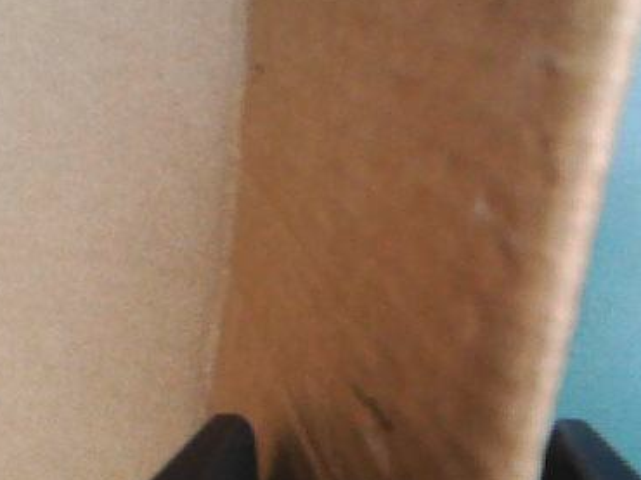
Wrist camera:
- Distance, the surface at (64,368) to the surface at (236,196) in cm? Answer in JSON.
- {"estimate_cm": 5.3}
- I'd like the distance from the camera to the surface at (167,80). Report lengths in cm. Answer in JSON.
- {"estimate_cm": 16.6}
- What distance is the surface at (236,196) from the camera at in cm? Answer in JSON.
- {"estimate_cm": 16.7}
- how far away is the surface at (267,194) from the camera in this shot
Report lengths in cm. Answer in JSON.
- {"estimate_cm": 14.9}
- Please tell me whether the surface at (453,472) or the surface at (213,376) is farther from the camera. Answer in JSON.
- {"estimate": "surface at (213,376)"}
- What's the camera's distance to the surface at (64,368) in cm? Answer in JSON.
- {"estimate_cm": 18.3}
- What's the camera depth reading for the surface at (226,120) in cm? Answer in JSON.
- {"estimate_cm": 16.6}
